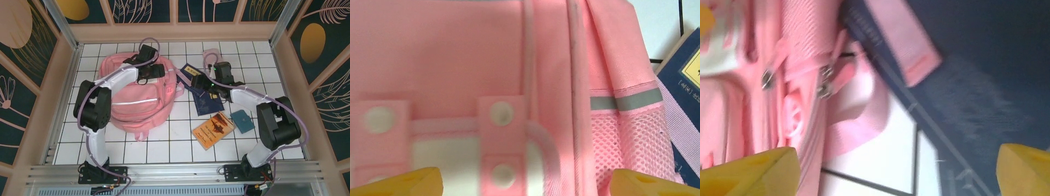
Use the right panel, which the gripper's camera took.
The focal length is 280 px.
> Left or right of the gripper: the blue book at (996, 21)? Tell me briefly.
Going by the photo, right.
> need the TCP aimed at the blue book at (996, 21), camera frame up or down? Tell me briefly.
Up in the wrist-cam view.
